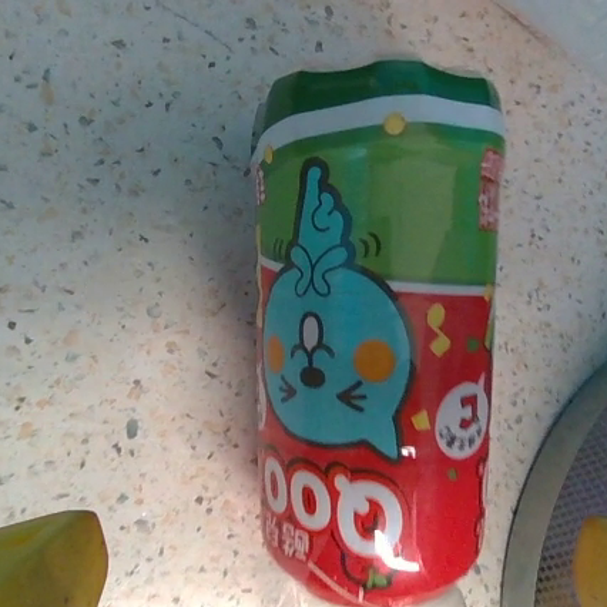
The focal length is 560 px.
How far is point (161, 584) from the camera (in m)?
0.160
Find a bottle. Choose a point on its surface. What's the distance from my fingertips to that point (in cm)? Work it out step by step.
Where the fingertips would meet: at (338, 544), depth ≈ 9.3 cm
Bottle: at (379, 157), depth ≈ 11.3 cm
Forward = object depth - fingertip depth = 11.3 - 9.3 = 2.0 cm
Right of the fingertips ≈ 0.9 cm
Down from the fingertips ≈ -7.2 cm
Distance = √(forward² + right² + down²) = √(2.0² + 0.9² + (-7.2)²) = 7.5 cm
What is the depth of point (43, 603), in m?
0.076
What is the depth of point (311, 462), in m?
0.125
